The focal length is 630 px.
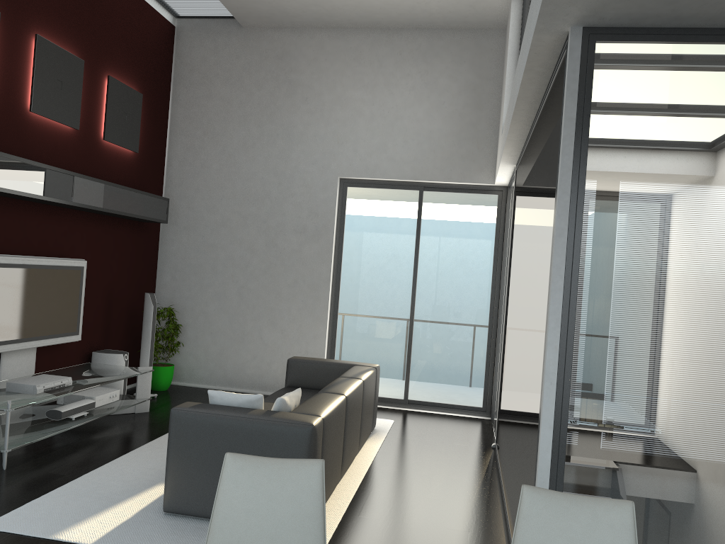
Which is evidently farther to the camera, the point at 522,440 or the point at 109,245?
the point at 109,245

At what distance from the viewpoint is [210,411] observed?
12.4ft

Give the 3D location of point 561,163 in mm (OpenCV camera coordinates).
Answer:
(869, -471, 2737)

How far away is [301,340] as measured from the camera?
7.61m

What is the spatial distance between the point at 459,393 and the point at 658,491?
188 inches

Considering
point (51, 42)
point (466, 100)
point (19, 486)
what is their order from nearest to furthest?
point (19, 486), point (51, 42), point (466, 100)

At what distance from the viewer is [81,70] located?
6.07 meters

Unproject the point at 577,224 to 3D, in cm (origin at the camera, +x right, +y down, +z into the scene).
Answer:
(93, -20, 272)

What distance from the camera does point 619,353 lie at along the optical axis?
269 centimetres

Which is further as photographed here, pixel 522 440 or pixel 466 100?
pixel 466 100

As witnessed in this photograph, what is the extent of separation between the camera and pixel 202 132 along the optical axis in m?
7.86

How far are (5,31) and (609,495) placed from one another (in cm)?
553

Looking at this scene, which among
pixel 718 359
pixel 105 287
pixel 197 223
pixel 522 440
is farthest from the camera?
pixel 197 223

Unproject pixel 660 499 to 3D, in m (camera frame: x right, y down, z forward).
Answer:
(1.26, 0.96, 2.65)

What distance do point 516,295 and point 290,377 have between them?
2553 mm

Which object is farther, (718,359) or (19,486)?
(19,486)

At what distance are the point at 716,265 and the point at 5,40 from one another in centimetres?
542

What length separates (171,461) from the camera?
379 centimetres

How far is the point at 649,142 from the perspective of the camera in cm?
268

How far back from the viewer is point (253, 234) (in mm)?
7730

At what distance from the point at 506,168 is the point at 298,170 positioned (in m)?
2.64

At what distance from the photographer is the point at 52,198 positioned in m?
5.42

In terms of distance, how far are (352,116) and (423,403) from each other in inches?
139
